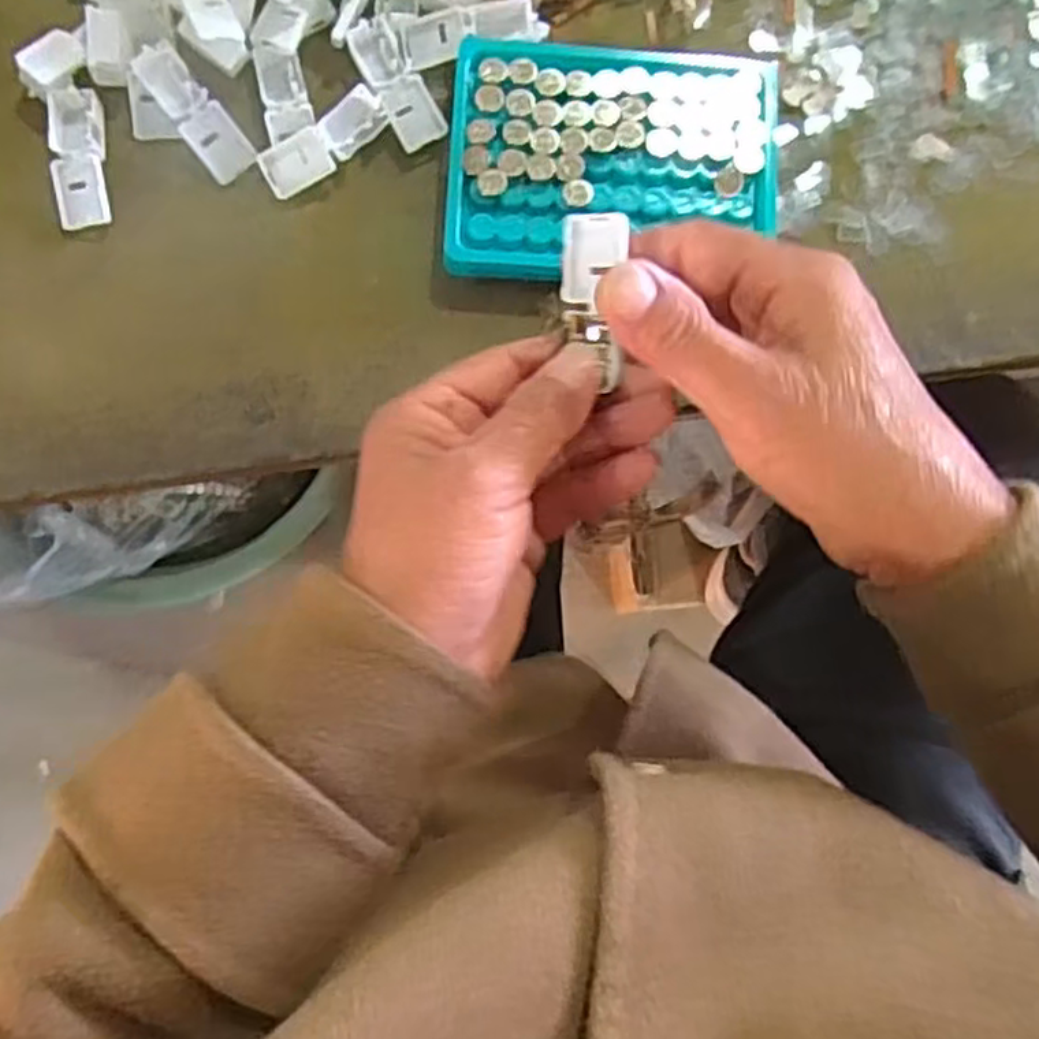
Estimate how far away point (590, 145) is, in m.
0.36
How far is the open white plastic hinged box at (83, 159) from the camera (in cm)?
36.3
